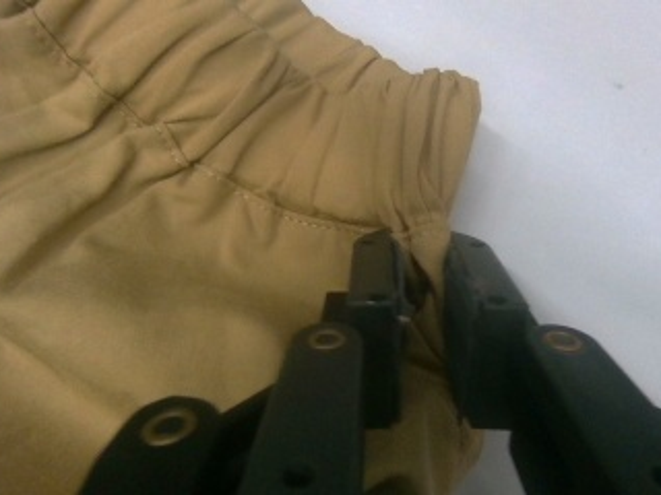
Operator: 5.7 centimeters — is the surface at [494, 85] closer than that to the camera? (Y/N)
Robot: N.
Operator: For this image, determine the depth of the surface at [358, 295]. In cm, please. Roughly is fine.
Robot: Roughly 8 centimeters from the viewpoint.
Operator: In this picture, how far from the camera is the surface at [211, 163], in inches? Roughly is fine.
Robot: Roughly 6 inches from the viewpoint.
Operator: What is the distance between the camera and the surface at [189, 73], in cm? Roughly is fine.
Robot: Roughly 15 centimeters.
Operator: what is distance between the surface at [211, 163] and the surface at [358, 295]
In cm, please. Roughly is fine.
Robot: Somewhere around 8 centimeters.
